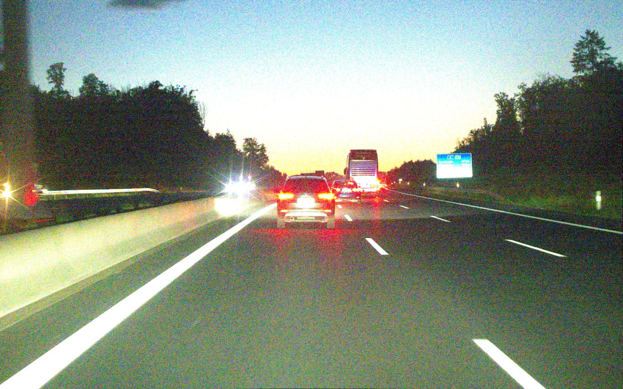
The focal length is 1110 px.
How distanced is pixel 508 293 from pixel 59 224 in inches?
280

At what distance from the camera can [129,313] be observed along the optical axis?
12481 mm

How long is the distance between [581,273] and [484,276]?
1.93 meters

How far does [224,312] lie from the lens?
41.9 ft

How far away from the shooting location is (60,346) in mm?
9972

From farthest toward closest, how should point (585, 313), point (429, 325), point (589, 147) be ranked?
point (589, 147)
point (585, 313)
point (429, 325)

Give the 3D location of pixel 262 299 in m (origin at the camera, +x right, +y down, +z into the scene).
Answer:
(-0.61, 1.39, 14.35)

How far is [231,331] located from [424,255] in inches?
460

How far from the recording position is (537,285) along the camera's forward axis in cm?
1647

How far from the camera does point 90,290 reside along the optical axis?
1502 centimetres

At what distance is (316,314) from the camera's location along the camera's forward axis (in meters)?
12.6

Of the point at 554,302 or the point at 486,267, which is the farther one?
the point at 486,267

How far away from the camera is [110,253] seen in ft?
60.1

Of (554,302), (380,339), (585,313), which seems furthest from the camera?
(554,302)

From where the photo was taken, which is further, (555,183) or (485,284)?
(555,183)

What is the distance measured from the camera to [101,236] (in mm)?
18048

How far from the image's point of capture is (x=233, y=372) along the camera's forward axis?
876 centimetres

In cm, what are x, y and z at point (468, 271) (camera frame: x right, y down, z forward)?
(266, 134, 1860)

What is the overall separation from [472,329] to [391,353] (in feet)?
5.91

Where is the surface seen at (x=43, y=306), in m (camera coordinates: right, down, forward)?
(-3.13, 1.36, 13.06)

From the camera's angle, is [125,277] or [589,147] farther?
[589,147]

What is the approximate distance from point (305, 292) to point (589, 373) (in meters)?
6.45

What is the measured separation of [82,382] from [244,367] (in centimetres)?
143
